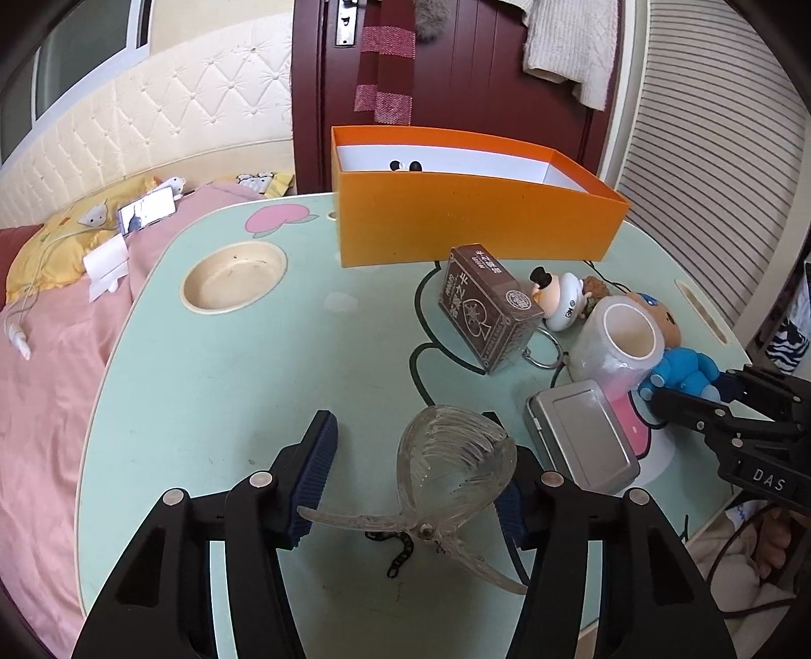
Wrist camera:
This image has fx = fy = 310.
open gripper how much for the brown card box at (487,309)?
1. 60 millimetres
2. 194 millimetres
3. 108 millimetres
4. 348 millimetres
1
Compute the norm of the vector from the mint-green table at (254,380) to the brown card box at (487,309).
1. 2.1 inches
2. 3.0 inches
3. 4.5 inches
3
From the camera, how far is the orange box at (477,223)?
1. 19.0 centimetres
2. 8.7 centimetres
1
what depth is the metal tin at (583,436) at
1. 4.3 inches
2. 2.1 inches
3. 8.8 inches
1
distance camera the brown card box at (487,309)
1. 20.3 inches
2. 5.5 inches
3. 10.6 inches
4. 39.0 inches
2
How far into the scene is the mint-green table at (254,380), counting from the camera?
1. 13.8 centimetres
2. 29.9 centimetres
1
